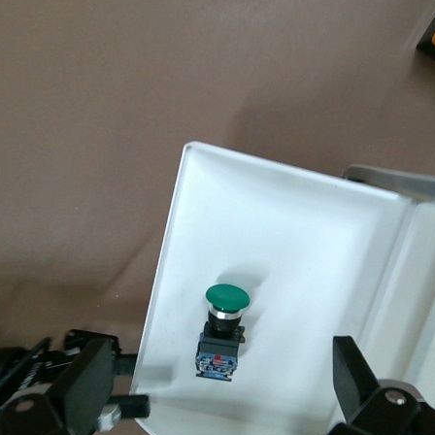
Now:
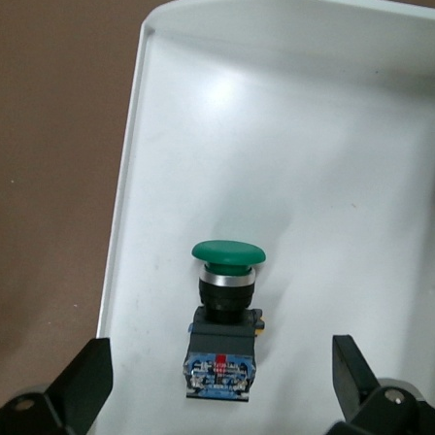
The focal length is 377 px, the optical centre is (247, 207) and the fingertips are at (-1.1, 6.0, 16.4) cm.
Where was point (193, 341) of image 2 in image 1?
[202, 346]
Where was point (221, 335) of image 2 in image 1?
[219, 345]
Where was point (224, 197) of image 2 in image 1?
[228, 257]
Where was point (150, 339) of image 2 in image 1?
[174, 337]
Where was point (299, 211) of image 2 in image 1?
[274, 270]
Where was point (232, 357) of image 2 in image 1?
[224, 357]
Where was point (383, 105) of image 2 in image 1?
[334, 210]
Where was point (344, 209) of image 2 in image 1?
[302, 271]
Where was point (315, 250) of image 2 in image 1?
[281, 294]
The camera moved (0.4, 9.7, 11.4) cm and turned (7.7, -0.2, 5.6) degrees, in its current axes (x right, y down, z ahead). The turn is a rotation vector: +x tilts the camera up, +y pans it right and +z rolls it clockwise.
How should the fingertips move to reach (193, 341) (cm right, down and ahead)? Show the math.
Same point in image 1: (202, 346)
Lens distortion: small
Without the rotation = (202, 346) rotated by (-7.7, 0.2, -5.6) degrees = (218, 411)
Shift in y = 411 - 341 = 70 px
Pixels from centre = 411 - 207 = 204 px
Depth = (focal length × move down - pixels from centre × move ahead) / shift = (377 × 9.7 - 204 × 11.4) / 70 = (3656.9 - 2325.6) / 70 = 1331.3 / 70 = 19.0 cm
Right of the camera = (x - centre x) × depth / focal length = (193 - 247) × 19.0 / 377 = -2.7 cm
Down from the camera = (y - centre y) × depth / focal length = (341 - 207) × 19.0 / 377 = 6.8 cm
Offset = (right, down, depth) - fingertips = (-2.7, 6.8, 19.0) - (-1.1, 6.0, 16.4) = (-1.6, 0.8, 2.6) cm
Between the fingers? no
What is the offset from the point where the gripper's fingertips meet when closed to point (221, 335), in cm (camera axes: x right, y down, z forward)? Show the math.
Same point in image 1: (219, 345)
Lens distortion: small
Without the rotation = (219, 345) rotated by (-7.7, 0.2, -5.6) degrees = (236, 408)
Shift in y = 408 - 335 = 73 px
Pixels from centre = 408 - 207 = 201 px
Depth = (focal length × move down - pixels from centre × move ahead) / shift = (377 × 9.7 - 201 × 11.4) / 73 = (3656.9 - 2291.4) / 73 = 1365.5 / 73 = 18.7 cm
Right of the camera = (x - centre x) × depth / focal length = (221 - 247) × 18.7 / 377 = -1.3 cm
Down from the camera = (y - centre y) × depth / focal length = (335 - 207) × 18.7 / 377 = 6.3 cm
Offset = (right, down, depth) - fingertips = (-1.3, 6.3, 18.7) - (-1.1, 6.0, 16.4) = (-0.2, 0.3, 2.3) cm
Between the fingers? no
